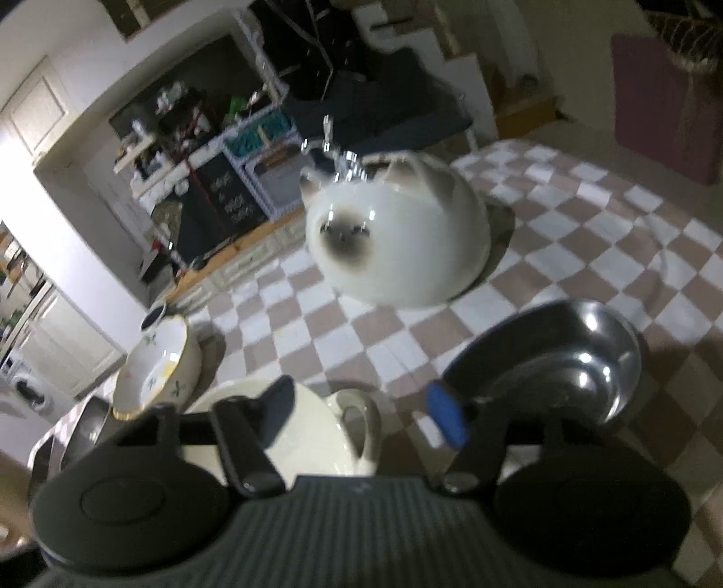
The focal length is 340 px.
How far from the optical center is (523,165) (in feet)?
1.27

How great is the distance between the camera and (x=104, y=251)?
1.68 meters

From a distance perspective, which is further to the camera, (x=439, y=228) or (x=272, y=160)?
(x=272, y=160)

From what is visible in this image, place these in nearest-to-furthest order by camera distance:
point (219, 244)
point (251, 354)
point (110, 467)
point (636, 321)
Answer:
point (110, 467) < point (636, 321) < point (251, 354) < point (219, 244)

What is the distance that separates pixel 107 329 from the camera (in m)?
1.89

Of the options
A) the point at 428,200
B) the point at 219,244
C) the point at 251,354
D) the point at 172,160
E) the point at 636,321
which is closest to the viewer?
the point at 636,321

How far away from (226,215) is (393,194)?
187.4cm

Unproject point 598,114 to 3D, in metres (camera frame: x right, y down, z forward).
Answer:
(1.649, -1.371, 1.647)

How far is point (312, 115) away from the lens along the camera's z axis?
1594mm

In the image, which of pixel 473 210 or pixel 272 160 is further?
pixel 272 160

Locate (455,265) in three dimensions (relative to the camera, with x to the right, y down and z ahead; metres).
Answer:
(0.081, -0.038, 0.288)

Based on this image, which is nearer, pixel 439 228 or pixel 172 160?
pixel 439 228

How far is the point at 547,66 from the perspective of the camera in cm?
177.9

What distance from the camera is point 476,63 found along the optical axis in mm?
1672

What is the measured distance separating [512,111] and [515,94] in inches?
13.88

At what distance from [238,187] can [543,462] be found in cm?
204.2

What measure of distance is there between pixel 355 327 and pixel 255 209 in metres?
1.81

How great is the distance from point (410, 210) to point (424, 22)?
200.0 centimetres

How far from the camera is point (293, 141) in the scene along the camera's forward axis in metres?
1.70

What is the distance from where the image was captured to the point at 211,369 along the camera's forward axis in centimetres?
38.3

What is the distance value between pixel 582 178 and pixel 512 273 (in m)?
0.18

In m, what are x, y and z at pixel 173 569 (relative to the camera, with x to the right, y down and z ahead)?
(-0.030, 0.041, 0.035)

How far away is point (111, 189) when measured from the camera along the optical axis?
180.2 cm
